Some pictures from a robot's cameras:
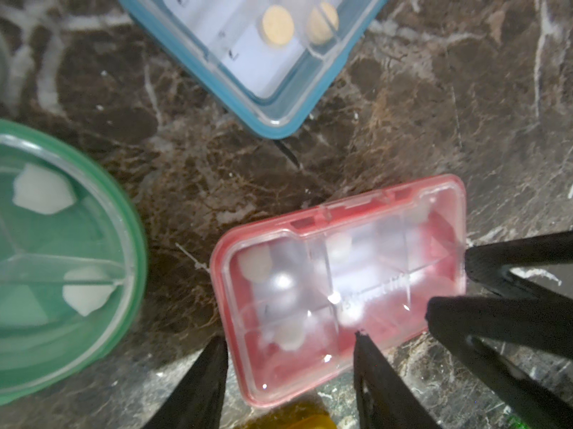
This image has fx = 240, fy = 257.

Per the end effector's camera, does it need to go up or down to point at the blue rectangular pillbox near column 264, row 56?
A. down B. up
B.
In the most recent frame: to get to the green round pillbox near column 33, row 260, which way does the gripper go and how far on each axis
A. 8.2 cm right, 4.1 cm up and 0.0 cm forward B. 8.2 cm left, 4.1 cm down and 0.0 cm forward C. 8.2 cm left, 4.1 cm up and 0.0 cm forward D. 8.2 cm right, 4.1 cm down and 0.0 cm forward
C.
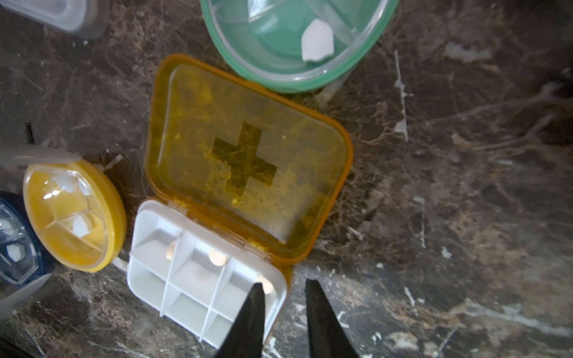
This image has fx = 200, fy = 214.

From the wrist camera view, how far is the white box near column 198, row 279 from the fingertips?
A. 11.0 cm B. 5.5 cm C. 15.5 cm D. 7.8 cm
B.
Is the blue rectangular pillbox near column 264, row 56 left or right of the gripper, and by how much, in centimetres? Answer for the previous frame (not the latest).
0.9 cm left.
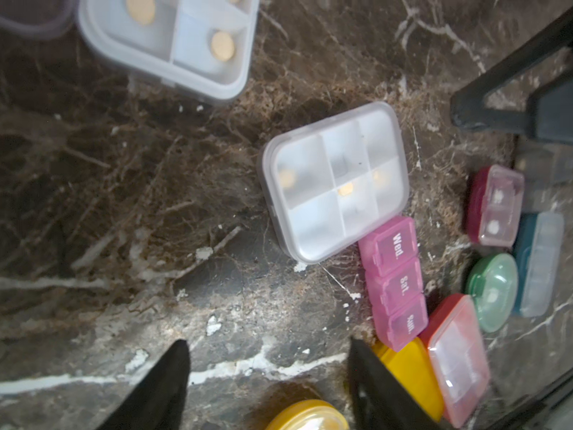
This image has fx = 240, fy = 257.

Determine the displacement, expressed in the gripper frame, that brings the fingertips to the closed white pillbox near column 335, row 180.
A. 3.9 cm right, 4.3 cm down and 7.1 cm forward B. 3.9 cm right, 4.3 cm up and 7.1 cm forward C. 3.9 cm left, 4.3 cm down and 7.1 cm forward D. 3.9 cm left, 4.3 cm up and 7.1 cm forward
B.
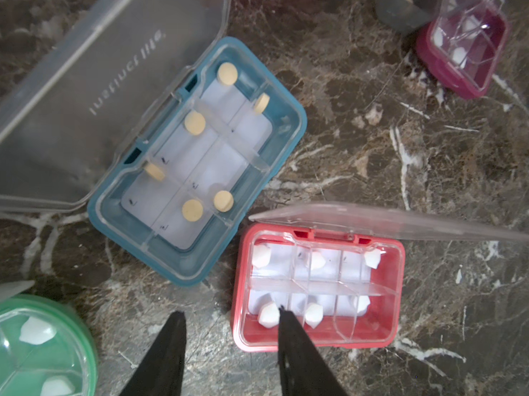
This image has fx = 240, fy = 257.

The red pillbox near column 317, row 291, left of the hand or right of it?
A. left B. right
B.
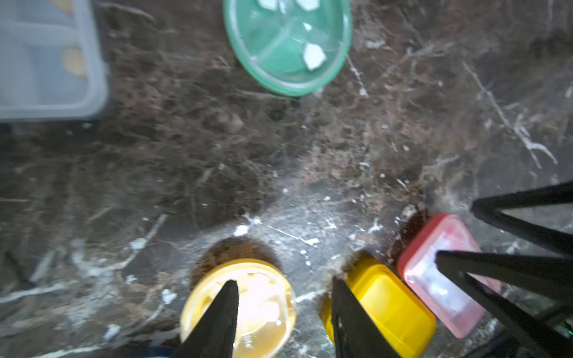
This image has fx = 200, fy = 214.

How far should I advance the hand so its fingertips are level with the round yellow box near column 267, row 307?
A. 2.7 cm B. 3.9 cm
A.
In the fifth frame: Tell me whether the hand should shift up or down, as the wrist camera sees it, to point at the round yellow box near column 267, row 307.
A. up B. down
B.
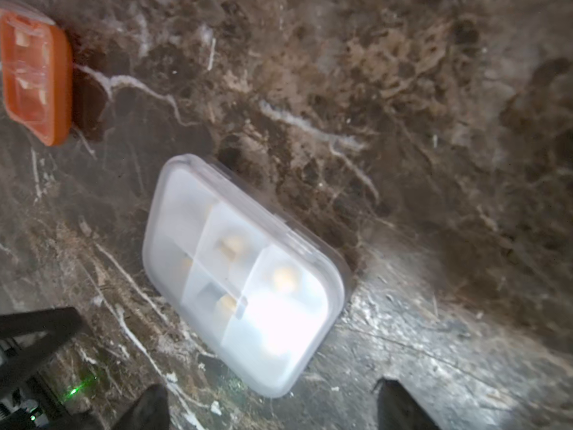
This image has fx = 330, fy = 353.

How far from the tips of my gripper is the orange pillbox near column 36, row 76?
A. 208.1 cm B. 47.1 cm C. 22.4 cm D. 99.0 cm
C.
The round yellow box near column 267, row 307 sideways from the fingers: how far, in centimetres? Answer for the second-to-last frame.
1.2 cm left.
